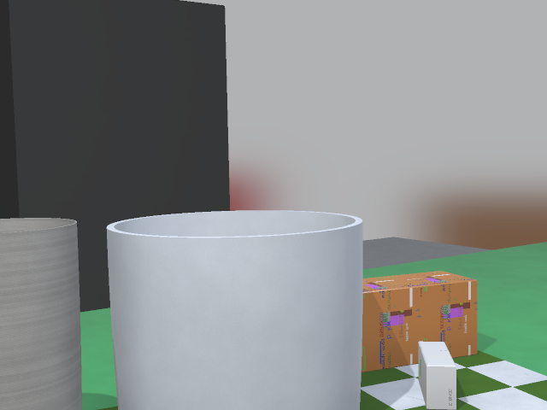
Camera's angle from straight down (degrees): 85°
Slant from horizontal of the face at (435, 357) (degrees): 0°
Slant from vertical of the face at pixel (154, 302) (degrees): 1°
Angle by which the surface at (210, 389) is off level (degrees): 88°
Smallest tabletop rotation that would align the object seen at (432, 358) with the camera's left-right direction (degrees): 83°
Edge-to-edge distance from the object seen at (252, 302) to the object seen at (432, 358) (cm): 4.5 centimetres
